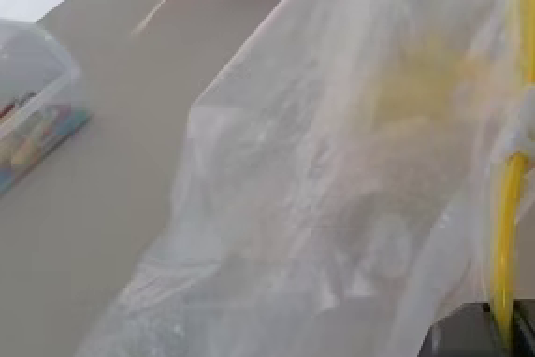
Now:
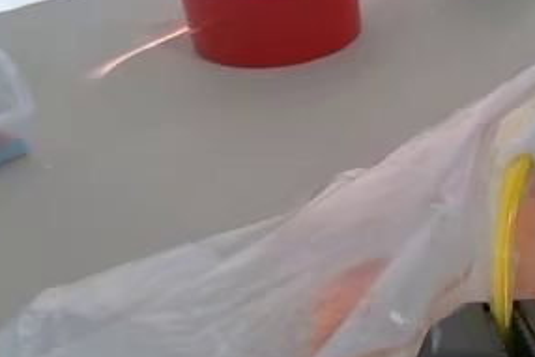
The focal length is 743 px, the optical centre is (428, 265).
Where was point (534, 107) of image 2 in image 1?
moved
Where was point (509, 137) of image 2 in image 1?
moved
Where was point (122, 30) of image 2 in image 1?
out of view
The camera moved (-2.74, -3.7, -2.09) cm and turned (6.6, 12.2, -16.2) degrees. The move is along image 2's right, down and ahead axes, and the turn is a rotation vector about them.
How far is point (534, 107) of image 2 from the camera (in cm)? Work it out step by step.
Match in image 1: it moved, so can't triangulate
Depth ≈ 10.5 cm
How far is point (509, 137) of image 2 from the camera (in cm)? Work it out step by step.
Match in image 1: it moved, so can't triangulate
Depth ≈ 10.2 cm
